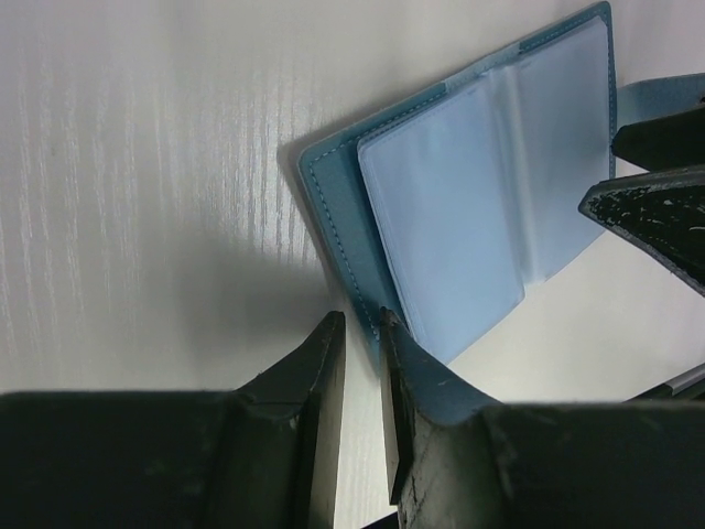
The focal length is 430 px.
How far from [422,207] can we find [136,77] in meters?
0.088

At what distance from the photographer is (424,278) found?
0.149m

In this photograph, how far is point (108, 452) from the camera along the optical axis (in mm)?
32

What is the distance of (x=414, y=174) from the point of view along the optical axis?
0.136 metres

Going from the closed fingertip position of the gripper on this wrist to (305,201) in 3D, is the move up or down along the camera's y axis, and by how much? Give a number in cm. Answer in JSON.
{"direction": "up", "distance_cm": 3.9}

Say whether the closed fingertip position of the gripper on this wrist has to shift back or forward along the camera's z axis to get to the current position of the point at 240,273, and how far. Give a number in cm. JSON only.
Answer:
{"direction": "back", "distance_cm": 2.2}

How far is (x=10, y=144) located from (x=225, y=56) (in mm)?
52

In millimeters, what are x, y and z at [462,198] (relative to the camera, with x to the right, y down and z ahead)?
(36, -23, 151)

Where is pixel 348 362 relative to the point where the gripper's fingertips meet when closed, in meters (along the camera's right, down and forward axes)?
(-0.004, 0.017, 0.010)

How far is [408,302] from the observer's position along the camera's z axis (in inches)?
5.79

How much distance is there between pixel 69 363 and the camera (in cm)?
10.9

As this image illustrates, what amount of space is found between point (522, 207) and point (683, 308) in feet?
0.824

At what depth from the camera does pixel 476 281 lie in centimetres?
16.6

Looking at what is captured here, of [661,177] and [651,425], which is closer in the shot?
[651,425]

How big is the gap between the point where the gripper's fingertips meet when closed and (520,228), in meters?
0.079

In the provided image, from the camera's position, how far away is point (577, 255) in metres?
0.226

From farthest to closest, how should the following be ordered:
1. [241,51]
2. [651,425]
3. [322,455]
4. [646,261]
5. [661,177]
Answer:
[646,261] > [661,177] > [241,51] > [322,455] > [651,425]

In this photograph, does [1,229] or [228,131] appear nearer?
[1,229]

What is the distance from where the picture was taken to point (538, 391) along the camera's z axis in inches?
9.61

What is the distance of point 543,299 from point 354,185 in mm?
138

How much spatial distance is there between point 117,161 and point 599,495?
11.2cm

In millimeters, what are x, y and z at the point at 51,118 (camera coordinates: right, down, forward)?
(-67, -32, 93)

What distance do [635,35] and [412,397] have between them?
215mm

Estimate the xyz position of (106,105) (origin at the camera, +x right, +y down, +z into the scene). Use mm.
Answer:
(-58, -37, 98)

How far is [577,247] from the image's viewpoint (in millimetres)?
204

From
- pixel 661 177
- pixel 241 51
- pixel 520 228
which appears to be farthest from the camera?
pixel 520 228
